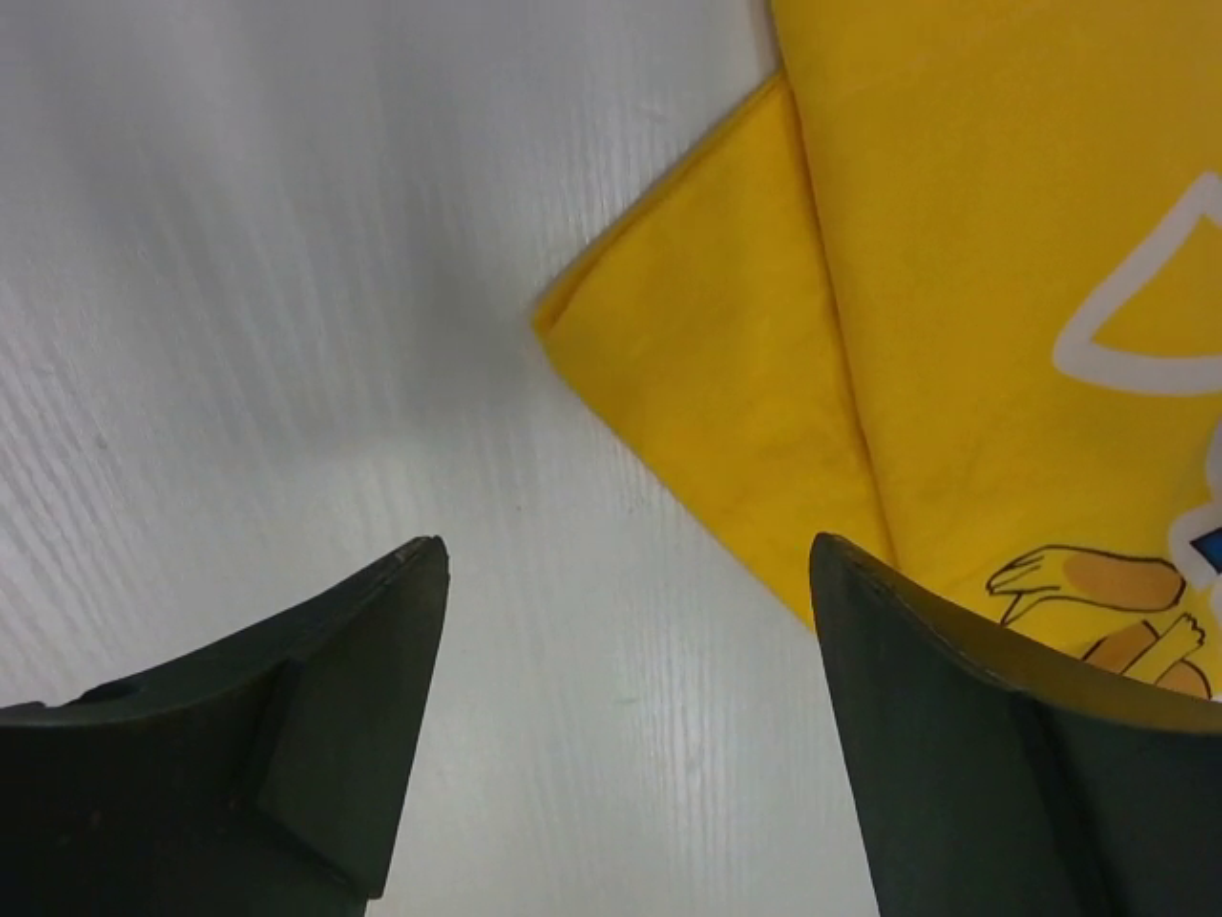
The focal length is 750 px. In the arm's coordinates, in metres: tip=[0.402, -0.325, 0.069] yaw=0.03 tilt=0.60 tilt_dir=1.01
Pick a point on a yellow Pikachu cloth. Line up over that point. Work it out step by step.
Yellow Pikachu cloth: pixel (909, 316)
Spot straight below the gripper: (566, 475)
Error right in the picture ~ 0.095 m
Error up in the picture ~ 0.033 m
Picture right, in the arm's axes = (cos(yaw), sin(yaw)) = (cos(0.03), sin(0.03)) = (1.000, 0.030)
Picture up, in the arm's axes = (-sin(yaw), cos(yaw)) = (-0.030, 1.000)
Move = error right * picture right + error up * picture up = 0.095 * (1.000, 0.030) + 0.033 * (-0.030, 1.000) = (0.094, 0.036) m
Goal = tip + move = (0.402, -0.325) + (0.094, 0.036) = (0.496, -0.289) m
Distance to move = sqrt(0.094**2 + 0.036**2) = 0.101 m
Lined up already (within 0.02 m)? 0.101 >= 0.02, so no
